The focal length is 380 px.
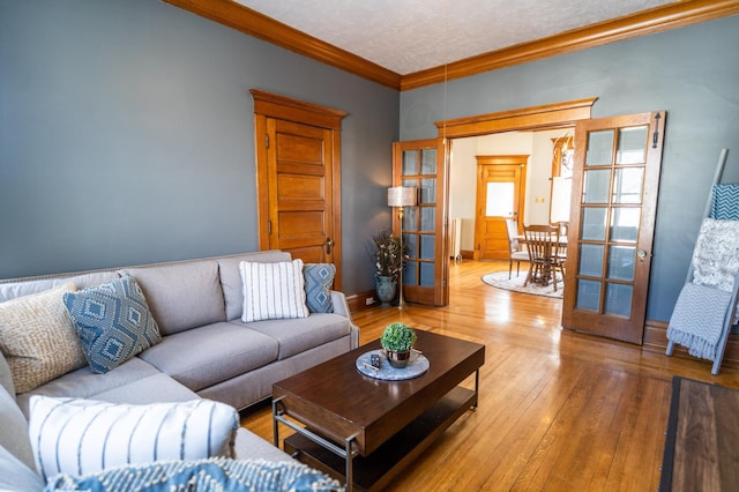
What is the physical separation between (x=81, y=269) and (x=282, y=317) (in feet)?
4.58

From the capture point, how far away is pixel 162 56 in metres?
2.88

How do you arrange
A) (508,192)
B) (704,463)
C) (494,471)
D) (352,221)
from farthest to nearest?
(508,192) > (352,221) > (494,471) > (704,463)

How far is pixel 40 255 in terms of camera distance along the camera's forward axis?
2.44 m

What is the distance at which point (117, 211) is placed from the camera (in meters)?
2.73

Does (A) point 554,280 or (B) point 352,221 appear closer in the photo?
(B) point 352,221

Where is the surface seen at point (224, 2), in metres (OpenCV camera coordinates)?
(-1.19, -2.00, 3.11)

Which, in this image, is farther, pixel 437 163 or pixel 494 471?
pixel 437 163

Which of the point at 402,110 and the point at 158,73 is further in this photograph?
the point at 402,110

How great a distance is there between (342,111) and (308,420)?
3519 mm

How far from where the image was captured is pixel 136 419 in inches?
30.9

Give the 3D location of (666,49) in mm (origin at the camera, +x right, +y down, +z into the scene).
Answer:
(2644, -1751, 3371)

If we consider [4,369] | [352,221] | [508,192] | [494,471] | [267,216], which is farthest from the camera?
[508,192]

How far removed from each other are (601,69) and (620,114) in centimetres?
50

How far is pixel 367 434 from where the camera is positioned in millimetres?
1498

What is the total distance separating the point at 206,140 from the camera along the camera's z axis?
10.5 ft

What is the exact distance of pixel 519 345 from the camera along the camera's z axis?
3.61 m

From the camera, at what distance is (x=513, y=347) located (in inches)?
141

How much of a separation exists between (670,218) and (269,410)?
3.79 meters

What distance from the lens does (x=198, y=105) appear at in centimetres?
312

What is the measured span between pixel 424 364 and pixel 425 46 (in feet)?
11.2

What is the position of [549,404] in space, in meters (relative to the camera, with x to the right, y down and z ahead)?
(1.21, 1.07, 2.55)

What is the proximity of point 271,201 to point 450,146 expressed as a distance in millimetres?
2444
